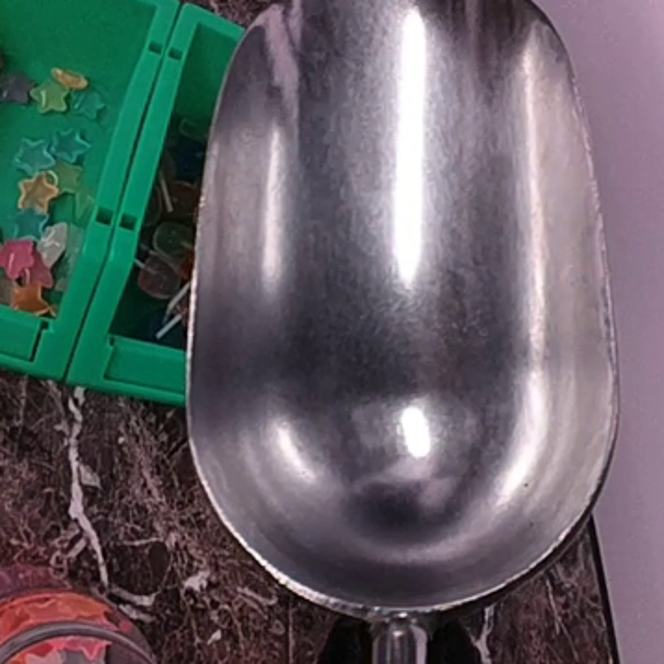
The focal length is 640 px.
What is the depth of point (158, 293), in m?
0.304
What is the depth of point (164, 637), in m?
0.270
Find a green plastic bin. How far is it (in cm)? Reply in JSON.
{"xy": [51, 8], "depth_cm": 25.1}
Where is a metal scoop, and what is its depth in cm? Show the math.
Pixel: (405, 379)
Endpoints: (190, 367), (614, 367)
Span in the image = 614 - 190 = 424 px
Real span ≈ 6.8 cm
Depth = focal length × real span / span in the image = 640 × 6.8 / 424 = 10.3 cm
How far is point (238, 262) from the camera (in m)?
0.102
